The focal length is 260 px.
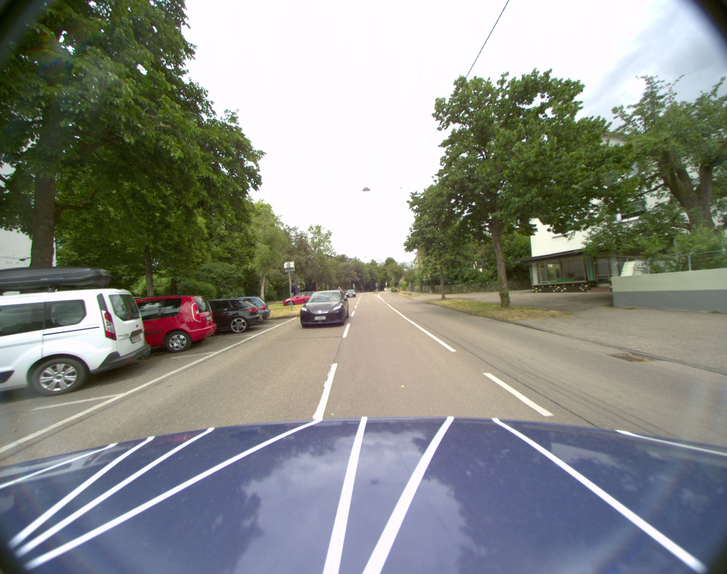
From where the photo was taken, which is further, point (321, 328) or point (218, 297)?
point (218, 297)

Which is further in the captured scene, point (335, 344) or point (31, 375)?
point (335, 344)

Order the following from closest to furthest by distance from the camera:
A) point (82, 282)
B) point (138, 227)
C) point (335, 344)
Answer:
1. point (82, 282)
2. point (335, 344)
3. point (138, 227)

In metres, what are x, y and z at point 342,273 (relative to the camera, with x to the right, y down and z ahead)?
(-6.55, -4.75, 72.74)

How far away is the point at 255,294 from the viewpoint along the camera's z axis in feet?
117

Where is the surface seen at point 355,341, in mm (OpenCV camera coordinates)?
(-305, 1630, 8014)

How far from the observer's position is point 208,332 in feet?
25.4

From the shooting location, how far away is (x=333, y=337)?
8888 mm

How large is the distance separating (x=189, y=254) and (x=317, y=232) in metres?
37.5

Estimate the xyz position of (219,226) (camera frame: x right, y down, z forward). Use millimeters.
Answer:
(-4680, -2042, 8219)

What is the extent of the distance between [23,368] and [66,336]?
25.7 inches

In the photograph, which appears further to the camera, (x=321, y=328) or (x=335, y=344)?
(x=321, y=328)

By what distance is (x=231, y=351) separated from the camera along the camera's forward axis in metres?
7.48

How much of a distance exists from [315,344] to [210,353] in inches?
116

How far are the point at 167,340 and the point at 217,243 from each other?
28492 millimetres

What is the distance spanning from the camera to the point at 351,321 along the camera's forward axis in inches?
493

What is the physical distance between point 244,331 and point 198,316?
2756 millimetres

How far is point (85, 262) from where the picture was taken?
31.1 m

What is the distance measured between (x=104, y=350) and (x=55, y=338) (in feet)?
2.19

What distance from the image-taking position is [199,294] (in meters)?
23.6

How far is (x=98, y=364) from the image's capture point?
4536 mm

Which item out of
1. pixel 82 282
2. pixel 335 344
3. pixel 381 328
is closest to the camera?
pixel 82 282

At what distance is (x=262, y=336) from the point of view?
379 inches
